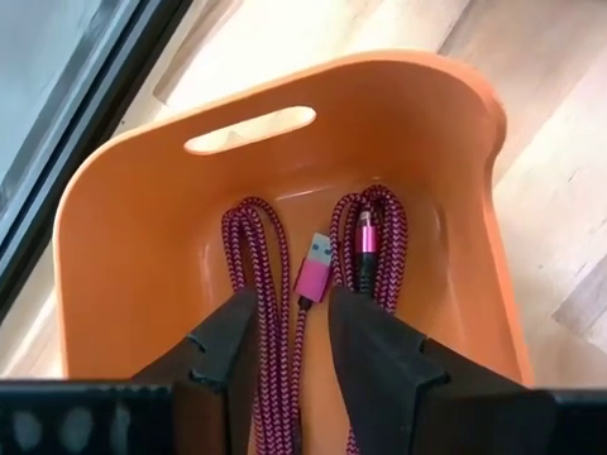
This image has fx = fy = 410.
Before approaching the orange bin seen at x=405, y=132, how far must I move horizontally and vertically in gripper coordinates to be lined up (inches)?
1.7 in right; 1.6 in up

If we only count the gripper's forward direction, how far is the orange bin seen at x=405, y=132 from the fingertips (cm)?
5.1 cm

